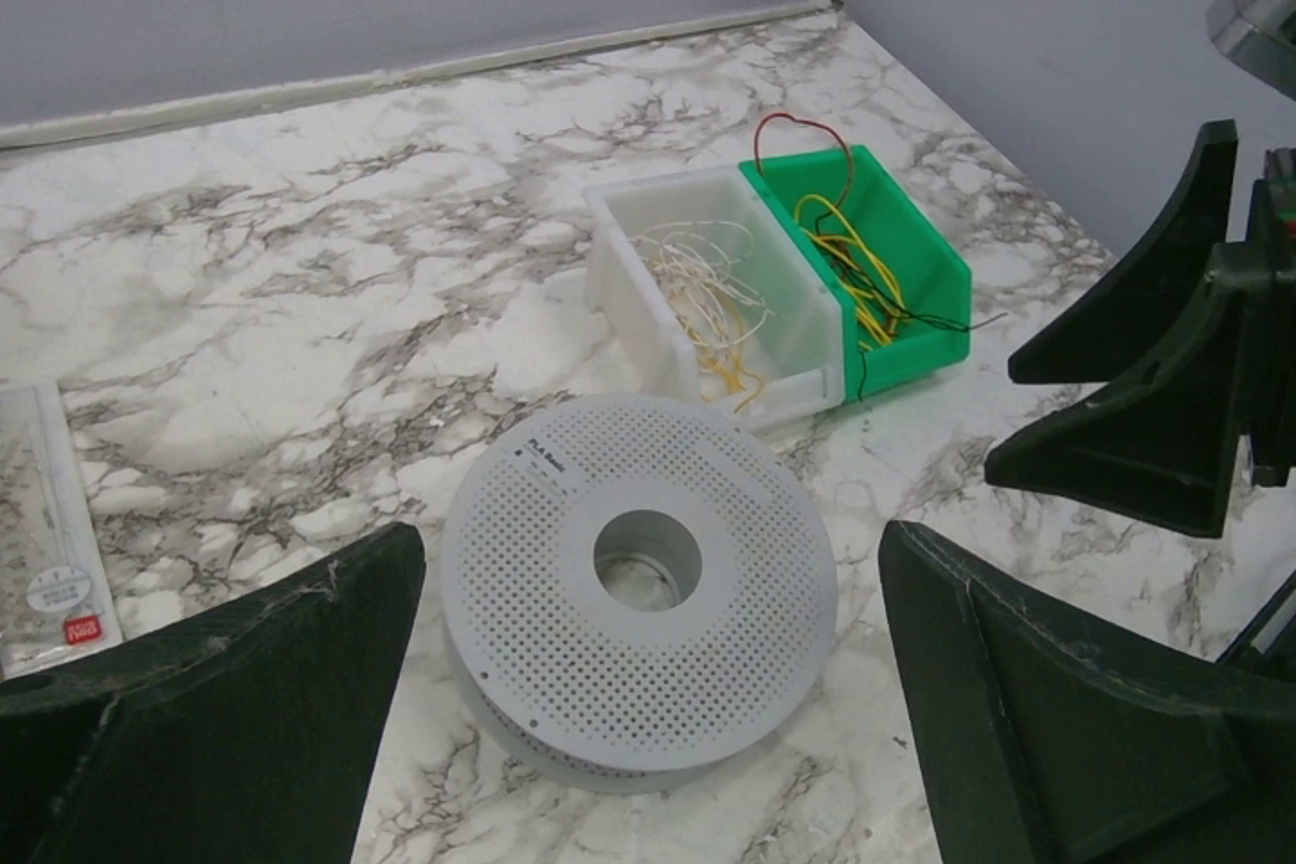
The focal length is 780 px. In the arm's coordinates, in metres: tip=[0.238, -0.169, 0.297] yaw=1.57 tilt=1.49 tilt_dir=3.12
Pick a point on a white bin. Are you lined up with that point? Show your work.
White bin: at (794, 355)
Where the gripper would land if it went straight down: (536, 815)
Gap right in the picture ≈ 0.138 m
Gap up in the picture ≈ 0.279 m
Picture right, in the arm's axes = (cos(yaw), sin(yaw)) = (cos(1.57), sin(1.57)) = (0.001, 1.000)
Picture up, in the arm's axes = (-sin(yaw), cos(yaw)) = (-1.000, 0.001)
Move = gap right × picture right + gap up × picture up = 0.138 × (0.001, 1.000) + 0.279 × (-1.000, 0.001) = (-0.279, 0.138) m
New position = tip + move = (0.238, -0.169) + (-0.279, 0.138) = (-0.041, -0.031) m
Length of the move = √((-0.279)² + 0.138²) = 0.311 m
Lined up (within 0.02 m)? 0.311 ≥ 0.02, so no
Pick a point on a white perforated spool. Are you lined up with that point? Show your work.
White perforated spool: at (630, 692)
Where the gripper would land if it went straight down: (536, 815)
Gap right in the picture ≈ 0.033 m
Gap up in the picture ≈ 0.041 m
Picture right, in the arm's axes = (cos(yaw), sin(yaw)) = (cos(1.57), sin(1.57)) = (0.001, 1.000)
Picture up, in the arm's axes = (-sin(yaw), cos(yaw)) = (-1.000, 0.001)
Move = gap right × picture right + gap up × picture up = 0.033 × (0.001, 1.000) + 0.041 × (-1.000, 0.001) = (-0.041, 0.033) m
New position = tip + move = (0.238, -0.169) + (-0.041, 0.033) = (0.197, -0.136) m
Length of the move = √((-0.041)² + 0.033²) = 0.053 m
Lined up (within 0.02 m)? 0.053 ≥ 0.02, so no
